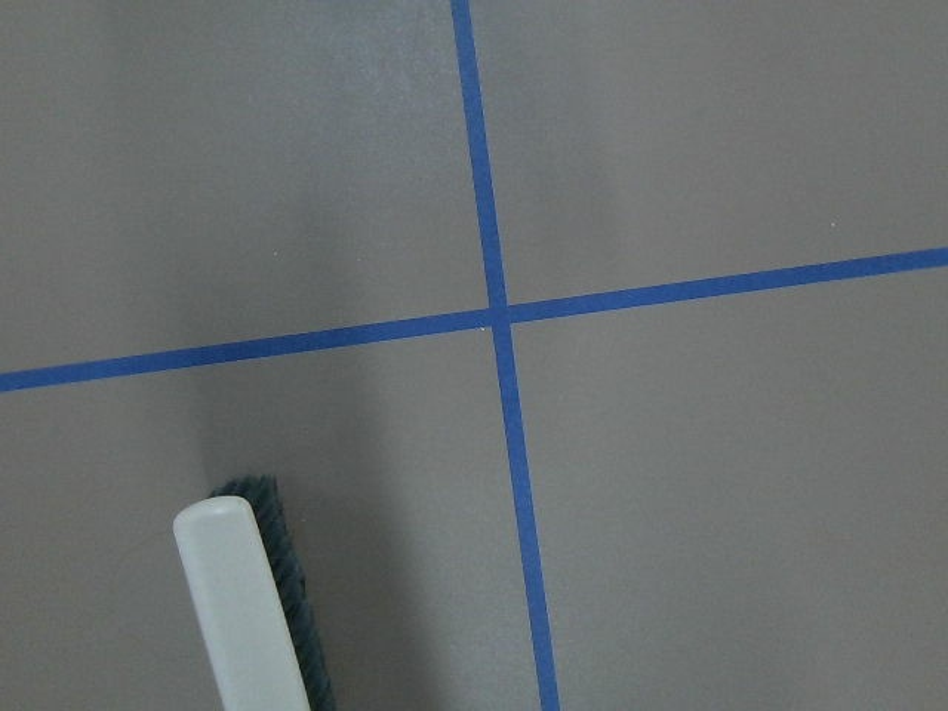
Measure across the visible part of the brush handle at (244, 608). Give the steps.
Physical size ≈ 3.8 cm
Opposite edges: (198, 622), (278, 598)
Apparent size = √((278 − 198)² + (622 − 598)²) = 84 px
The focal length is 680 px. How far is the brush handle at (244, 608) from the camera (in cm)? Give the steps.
Distance = focal length × physical size ÷ apparent size = 680 × 3.8 ÷ 84 = 30.8 cm
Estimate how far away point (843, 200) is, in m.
0.370
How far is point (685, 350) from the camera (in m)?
0.371
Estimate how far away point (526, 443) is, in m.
0.371
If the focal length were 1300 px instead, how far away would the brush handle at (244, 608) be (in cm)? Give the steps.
Distance = focal length × physical size ÷ apparent size = 1300 × 3.8 ÷ 84 = 58.8 cm
